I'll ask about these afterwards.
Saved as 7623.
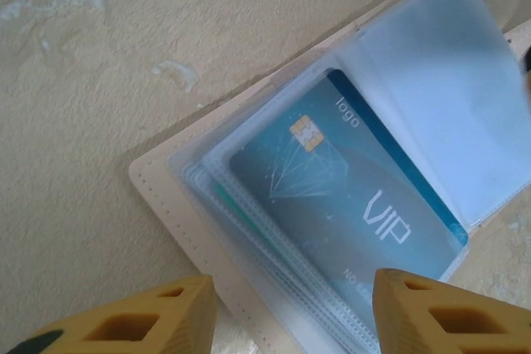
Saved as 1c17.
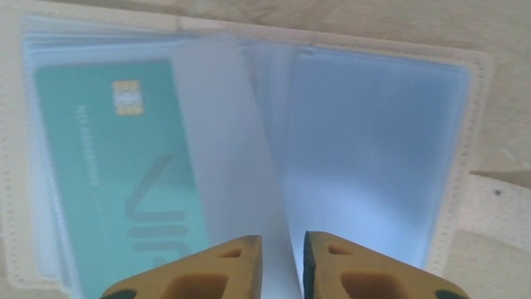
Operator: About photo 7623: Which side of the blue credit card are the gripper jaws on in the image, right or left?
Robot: left
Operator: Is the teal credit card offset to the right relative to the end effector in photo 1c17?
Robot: no
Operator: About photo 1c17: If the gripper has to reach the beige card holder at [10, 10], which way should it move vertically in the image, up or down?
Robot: up
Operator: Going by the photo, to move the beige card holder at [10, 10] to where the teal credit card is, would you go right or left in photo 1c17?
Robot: right
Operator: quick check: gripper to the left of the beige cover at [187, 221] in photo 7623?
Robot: no
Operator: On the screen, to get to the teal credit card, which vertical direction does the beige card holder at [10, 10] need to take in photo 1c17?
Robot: down
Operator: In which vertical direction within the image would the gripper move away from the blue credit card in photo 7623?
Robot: down
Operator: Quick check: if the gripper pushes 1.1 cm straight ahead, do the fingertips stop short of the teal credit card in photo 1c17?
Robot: yes
